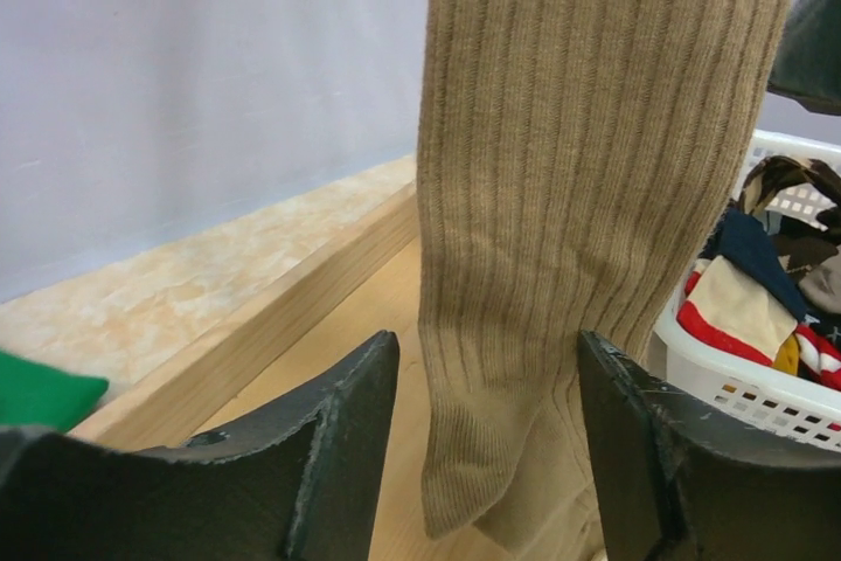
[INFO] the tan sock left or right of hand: right
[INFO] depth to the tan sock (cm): 11.2
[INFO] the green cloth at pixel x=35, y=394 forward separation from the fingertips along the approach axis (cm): 6.3
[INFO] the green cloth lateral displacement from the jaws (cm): 27.7 to the left
